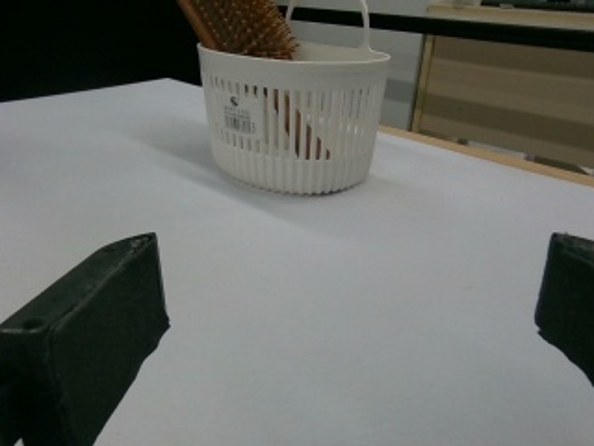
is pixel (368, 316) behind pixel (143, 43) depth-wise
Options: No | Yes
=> No
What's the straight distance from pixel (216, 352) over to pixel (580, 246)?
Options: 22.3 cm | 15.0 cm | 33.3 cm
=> 15.0 cm
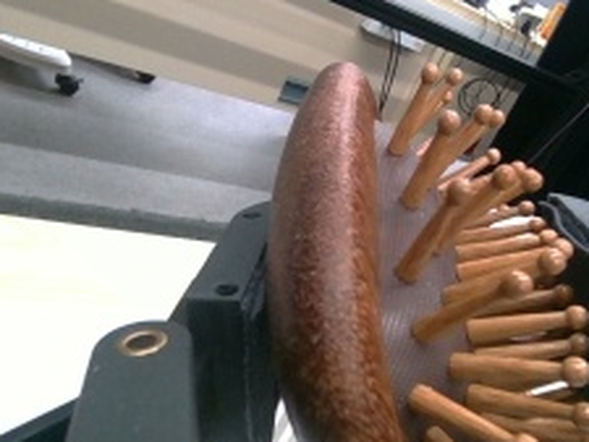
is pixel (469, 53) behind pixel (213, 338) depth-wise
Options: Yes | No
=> Yes
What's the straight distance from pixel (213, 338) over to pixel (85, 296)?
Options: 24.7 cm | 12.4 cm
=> 24.7 cm
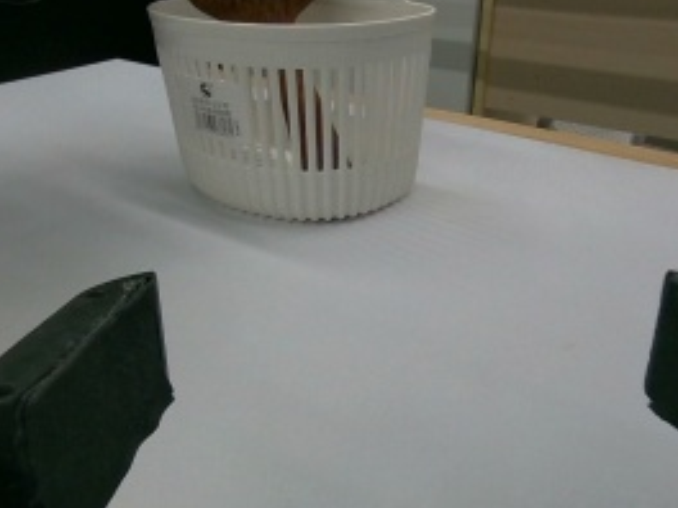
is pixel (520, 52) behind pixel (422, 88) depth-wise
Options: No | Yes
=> Yes
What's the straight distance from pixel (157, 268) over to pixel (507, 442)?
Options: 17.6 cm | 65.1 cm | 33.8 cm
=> 17.6 cm
